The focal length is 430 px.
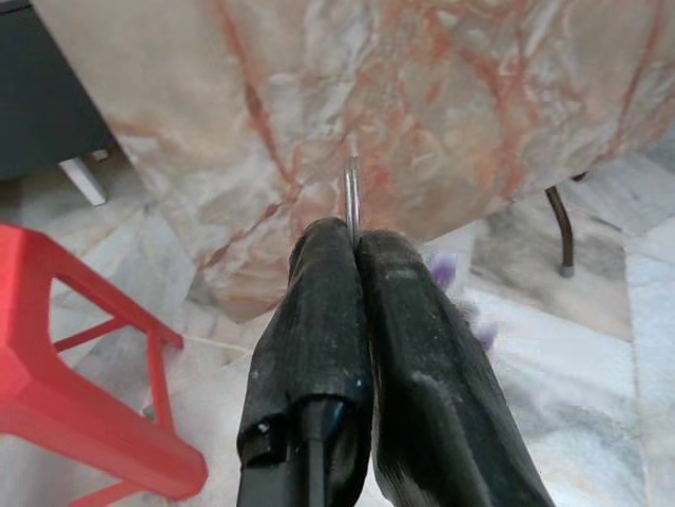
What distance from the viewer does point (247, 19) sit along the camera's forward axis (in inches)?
15.32

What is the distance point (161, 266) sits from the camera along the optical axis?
1100 millimetres

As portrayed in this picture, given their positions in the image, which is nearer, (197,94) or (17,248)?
(197,94)

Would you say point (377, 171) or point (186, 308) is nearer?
point (377, 171)

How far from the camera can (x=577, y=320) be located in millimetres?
849

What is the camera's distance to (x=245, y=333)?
933mm

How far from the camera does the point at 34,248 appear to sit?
1.899 feet

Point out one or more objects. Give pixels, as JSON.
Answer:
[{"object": "blurred purple tuft", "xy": [444, 269]}]

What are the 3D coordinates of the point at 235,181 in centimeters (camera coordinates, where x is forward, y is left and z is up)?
(49.3, 11.6, 7.4)

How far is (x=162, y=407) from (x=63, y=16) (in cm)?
61.7

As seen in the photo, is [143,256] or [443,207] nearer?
[443,207]

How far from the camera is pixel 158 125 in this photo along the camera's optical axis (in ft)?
1.372

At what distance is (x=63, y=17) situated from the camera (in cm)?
33.6

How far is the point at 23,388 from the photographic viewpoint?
0.454 meters

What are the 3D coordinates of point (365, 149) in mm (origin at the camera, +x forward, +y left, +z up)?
(538, -37, 120)

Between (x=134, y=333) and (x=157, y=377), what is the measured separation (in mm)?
249

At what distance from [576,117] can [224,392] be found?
0.804m

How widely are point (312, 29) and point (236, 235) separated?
258mm
